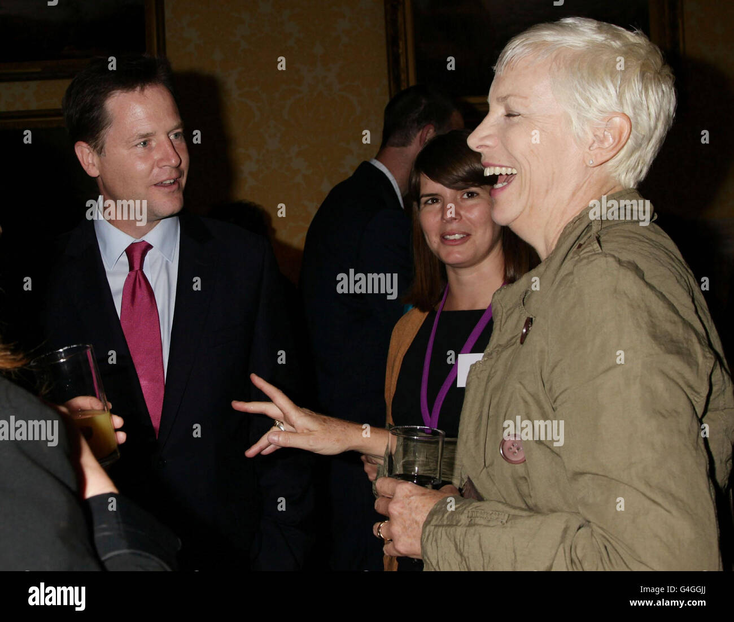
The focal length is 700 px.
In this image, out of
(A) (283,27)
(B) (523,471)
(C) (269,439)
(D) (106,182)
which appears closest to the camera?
(B) (523,471)

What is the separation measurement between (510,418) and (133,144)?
1478 mm

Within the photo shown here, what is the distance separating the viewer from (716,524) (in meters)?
0.94

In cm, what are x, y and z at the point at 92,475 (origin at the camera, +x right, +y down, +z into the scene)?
(-35, 21, 89)

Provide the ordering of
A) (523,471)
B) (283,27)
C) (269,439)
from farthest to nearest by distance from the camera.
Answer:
1. (283,27)
2. (269,439)
3. (523,471)

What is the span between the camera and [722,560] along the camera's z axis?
1098mm

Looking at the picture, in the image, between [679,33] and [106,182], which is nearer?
[106,182]

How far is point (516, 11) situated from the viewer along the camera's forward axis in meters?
4.56

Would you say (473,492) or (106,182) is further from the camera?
(106,182)

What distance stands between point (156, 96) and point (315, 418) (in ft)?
3.61

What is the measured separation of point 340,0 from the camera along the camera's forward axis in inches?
182

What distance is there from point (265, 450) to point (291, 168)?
3.18 m

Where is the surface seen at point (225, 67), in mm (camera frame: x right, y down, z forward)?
(-931, -1602, 4625)

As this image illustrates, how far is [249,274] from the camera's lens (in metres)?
2.12

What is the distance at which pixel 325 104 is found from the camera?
184 inches

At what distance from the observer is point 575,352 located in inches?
39.9

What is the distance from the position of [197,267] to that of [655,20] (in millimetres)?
3968

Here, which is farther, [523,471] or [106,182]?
[106,182]

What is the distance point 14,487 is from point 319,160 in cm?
414

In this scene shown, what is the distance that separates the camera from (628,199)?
123 cm

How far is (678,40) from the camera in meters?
4.66

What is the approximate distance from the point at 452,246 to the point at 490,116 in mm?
938

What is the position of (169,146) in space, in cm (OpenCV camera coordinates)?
(-60, -50, 212)
